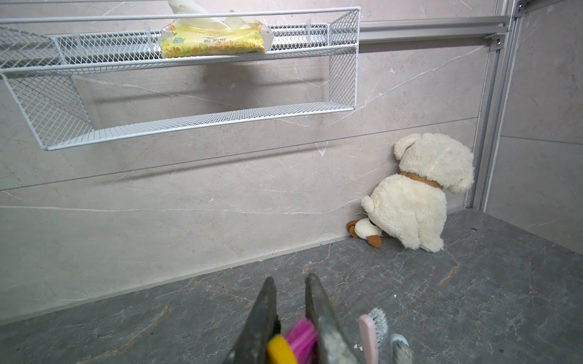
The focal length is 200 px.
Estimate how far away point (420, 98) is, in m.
0.482
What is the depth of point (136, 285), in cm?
44.1
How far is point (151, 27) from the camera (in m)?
0.339
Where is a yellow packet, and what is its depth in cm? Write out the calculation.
Pixel: (185, 41)
Edges: (160, 39), (262, 39)
Apparent size = 262 − 160 = 102 px
Actual size ≈ 11.9 cm
Distance from the camera = focal length × actual size / apparent size = 200 × 11.9 / 102 = 23.3 cm
